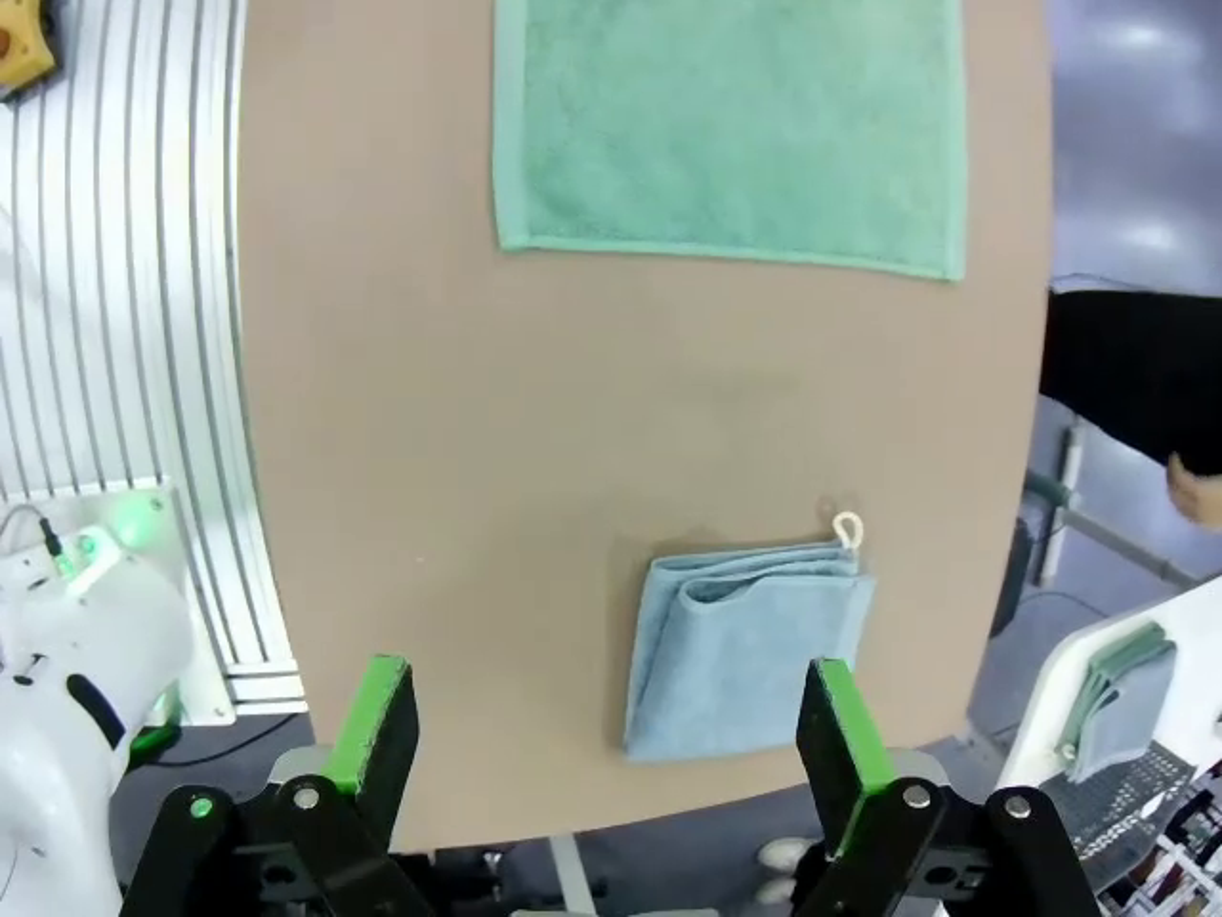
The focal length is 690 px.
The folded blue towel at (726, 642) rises 3.6 cm from the table.
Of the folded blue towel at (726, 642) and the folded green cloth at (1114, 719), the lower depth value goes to the folded blue towel.
